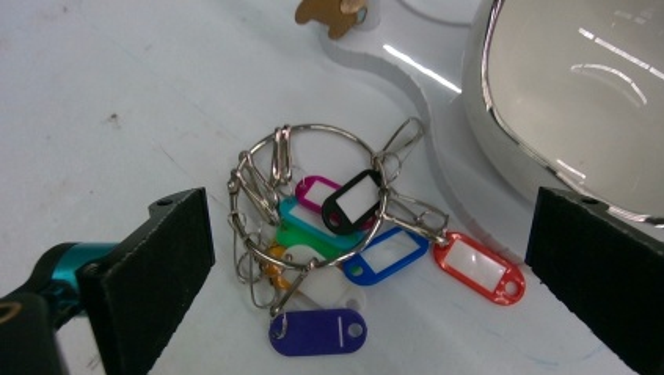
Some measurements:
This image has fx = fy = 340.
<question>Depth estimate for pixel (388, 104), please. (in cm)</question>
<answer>About 21.1 centimetres</answer>
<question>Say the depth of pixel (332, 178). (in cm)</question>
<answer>About 19.7 centimetres</answer>
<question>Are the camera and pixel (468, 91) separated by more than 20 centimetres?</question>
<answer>No</answer>
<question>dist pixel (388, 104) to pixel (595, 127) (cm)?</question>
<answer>About 10.9 centimetres</answer>
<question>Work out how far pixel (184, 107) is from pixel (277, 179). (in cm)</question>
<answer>About 8.5 centimetres</answer>
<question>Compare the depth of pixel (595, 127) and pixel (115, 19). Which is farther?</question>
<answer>Pixel (115, 19)</answer>
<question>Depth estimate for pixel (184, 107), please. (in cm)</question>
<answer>About 22.1 centimetres</answer>
